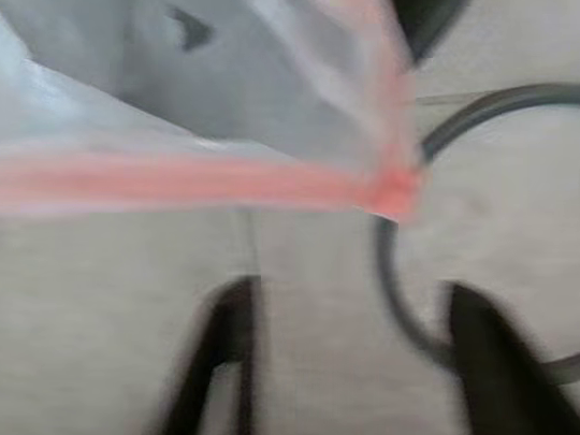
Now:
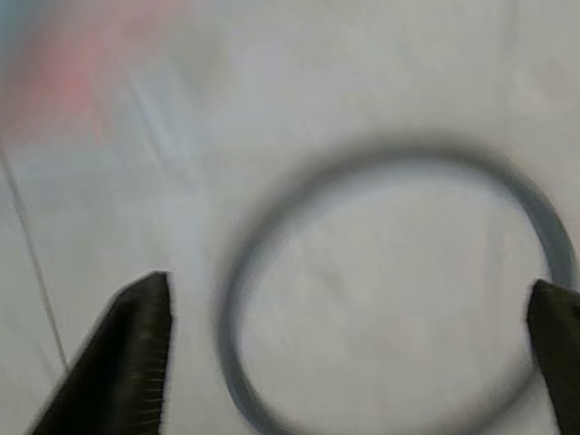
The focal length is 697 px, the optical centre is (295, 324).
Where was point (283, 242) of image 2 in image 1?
[440, 169]
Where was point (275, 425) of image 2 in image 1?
[417, 334]
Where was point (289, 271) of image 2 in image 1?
[443, 195]
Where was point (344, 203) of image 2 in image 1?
[495, 139]
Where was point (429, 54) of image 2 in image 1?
out of view
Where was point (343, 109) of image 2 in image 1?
[502, 57]
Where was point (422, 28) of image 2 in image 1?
out of view
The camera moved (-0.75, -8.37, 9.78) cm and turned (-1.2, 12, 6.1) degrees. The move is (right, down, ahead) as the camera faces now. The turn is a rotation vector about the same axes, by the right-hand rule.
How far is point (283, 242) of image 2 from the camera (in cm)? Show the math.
Same point in image 1: (440, 169)
Lens distortion: small
Corrected for the turn = (440, 169) rotated by (1.2, -12, -6.1) degrees = (275, 150)
Disparity in y = 150 − 242 = -92 px
Pixels from centre = 150 − 324 = -174 px
Depth = (focal length × move down − pixels from centre × move ahead) / disparity = (697 × (-8.37) − (-174) × 9.78) / (-92) = (-5833.89 − (-1701.72)) / (-92) = -4132.17 / (-92) = 44.9 cm
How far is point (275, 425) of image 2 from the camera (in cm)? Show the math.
Same point in image 1: (417, 334)
Lens distortion: small
Corrected for the turn = (417, 334) rotated by (1.2, -12, -6.1) degrees = (270, 314)
Disparity in y = 314 − 425 = -111 px
Pixels from centre = 314 − 324 = -10 px
Depth = (focal length × move down − pixels from centre × move ahead) / disparity = (697 × (-8.37) − (-10) × 9.78) / (-111) = (-5833.89 − (-97.8)) / (-111) = -5736.09 / (-111) = 51.7 cm
